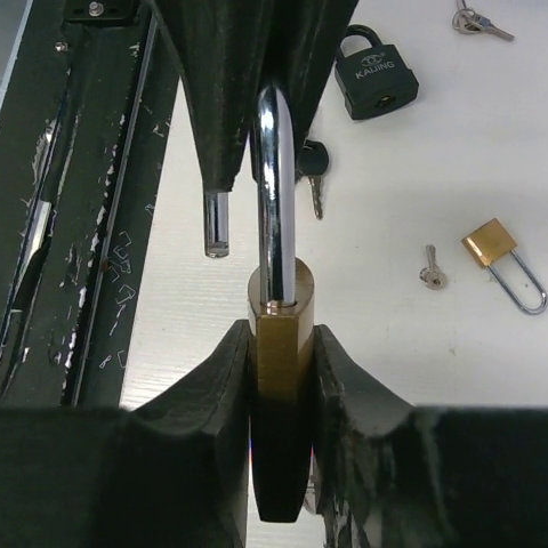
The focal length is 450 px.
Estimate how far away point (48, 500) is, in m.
0.031
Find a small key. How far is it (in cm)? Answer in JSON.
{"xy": [434, 279], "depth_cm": 32.6}
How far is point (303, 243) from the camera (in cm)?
34.7
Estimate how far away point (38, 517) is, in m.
0.030
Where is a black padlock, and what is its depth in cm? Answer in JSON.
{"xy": [376, 80], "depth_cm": 34.7}
